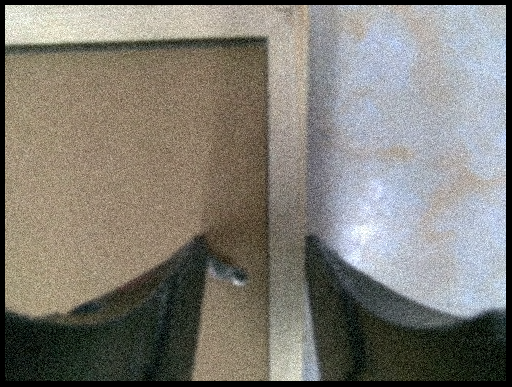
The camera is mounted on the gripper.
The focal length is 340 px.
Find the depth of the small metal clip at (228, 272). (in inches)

6.3 inches or so.

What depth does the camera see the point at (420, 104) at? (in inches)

5.5 inches or so.

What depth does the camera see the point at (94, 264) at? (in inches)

Maybe 6.6 inches.

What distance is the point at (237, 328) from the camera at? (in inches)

Approximately 6.6 inches.

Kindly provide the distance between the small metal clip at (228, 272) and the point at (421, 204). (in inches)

Roughly 3.7 inches in a straight line.

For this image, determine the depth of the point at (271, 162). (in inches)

Depth: 5.9 inches.

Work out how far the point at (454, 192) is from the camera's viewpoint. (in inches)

Approximately 5.7 inches.

